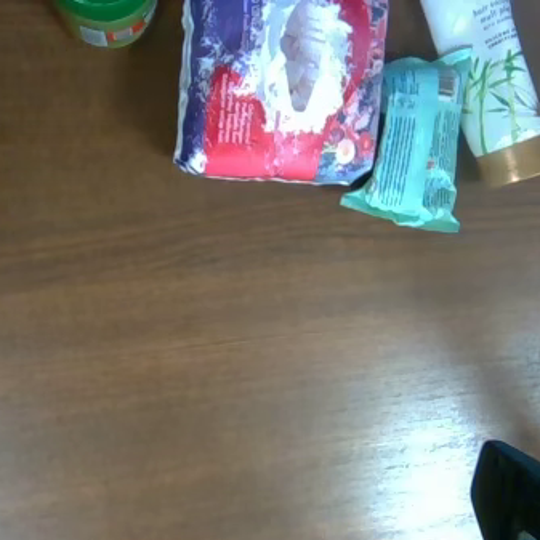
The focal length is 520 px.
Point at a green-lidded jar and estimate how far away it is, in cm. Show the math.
Pixel: (108, 23)
Edge pixels: (68, 24), (148, 24)
Span in pixels = 148 − 68 = 80 px
Actual span ≈ 4.8 cm
Depth = focal length × actual span ÷ span in pixels = 520 × 4.8 ÷ 80 = 31.2 cm
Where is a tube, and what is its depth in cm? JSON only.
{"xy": [492, 104], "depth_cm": 35.4}
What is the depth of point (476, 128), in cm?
36.4
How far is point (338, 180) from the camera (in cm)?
34.7
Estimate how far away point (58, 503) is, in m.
0.41
